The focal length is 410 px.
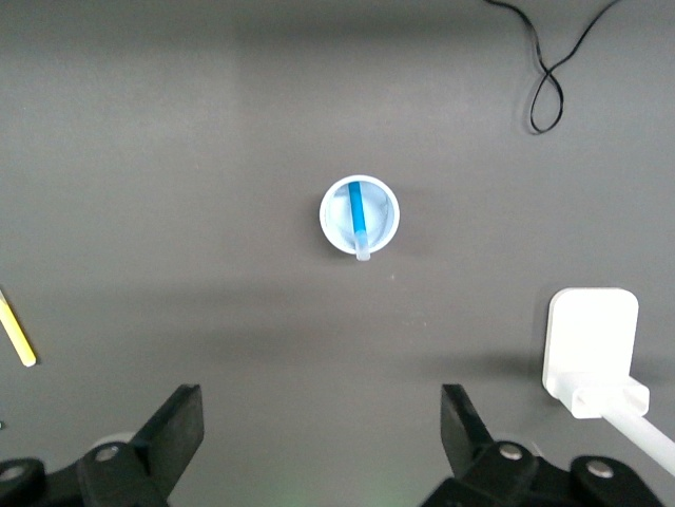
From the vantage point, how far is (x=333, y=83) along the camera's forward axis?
53.1cm

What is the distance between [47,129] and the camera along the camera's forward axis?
0.552 metres

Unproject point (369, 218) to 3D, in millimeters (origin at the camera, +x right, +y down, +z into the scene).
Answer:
(40, -51, 561)

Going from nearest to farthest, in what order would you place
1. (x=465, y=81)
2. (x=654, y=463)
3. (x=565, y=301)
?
(x=465, y=81) < (x=565, y=301) < (x=654, y=463)

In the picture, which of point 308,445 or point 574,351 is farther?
point 308,445

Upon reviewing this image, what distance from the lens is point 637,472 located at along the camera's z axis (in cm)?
64.5

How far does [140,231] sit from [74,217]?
9.7 centimetres

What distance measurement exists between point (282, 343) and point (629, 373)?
524 millimetres

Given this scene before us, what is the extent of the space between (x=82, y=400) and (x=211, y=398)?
8.18 inches

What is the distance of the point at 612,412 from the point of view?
0.519 m

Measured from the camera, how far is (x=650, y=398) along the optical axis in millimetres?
617

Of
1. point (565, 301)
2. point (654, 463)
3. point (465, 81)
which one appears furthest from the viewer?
point (654, 463)

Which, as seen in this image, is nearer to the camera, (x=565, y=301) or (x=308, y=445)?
(x=565, y=301)

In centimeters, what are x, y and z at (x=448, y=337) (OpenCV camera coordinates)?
(16.0, 12.2, 60.3)

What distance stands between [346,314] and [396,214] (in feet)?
0.646

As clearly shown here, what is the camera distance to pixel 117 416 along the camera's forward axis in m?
0.646

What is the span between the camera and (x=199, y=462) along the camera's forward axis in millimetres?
661

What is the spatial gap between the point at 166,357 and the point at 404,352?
0.363m

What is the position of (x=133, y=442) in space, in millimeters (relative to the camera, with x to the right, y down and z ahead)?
(-60, 54, 118)

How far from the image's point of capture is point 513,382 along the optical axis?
0.617 m

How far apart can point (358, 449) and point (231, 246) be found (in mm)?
376

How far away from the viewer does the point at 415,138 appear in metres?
0.544

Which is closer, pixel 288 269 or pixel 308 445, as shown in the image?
pixel 288 269
